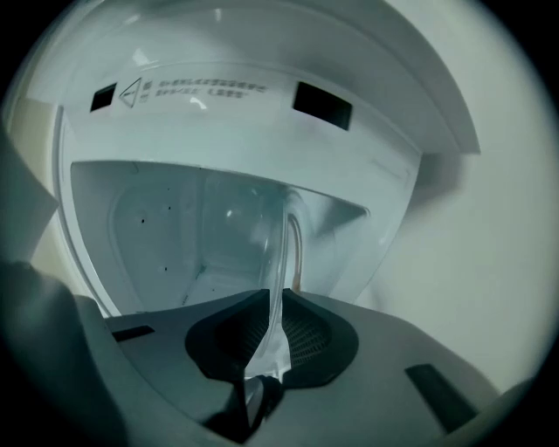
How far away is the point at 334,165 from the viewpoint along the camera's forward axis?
0.05 metres

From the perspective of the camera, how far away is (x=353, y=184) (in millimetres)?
54

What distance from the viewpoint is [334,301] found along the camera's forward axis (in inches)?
3.05

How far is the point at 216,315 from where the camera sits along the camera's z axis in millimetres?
58

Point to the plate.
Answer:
(280, 253)

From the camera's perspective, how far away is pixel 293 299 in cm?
8.4

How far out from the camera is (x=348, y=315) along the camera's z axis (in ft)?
0.20

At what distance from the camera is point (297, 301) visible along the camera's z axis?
8.1 cm

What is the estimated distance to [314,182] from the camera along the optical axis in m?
0.05

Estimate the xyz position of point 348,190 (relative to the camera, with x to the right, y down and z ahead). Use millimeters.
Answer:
(32, -15, 56)

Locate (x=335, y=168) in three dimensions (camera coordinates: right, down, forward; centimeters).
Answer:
(2.4, -2.3, 5.1)
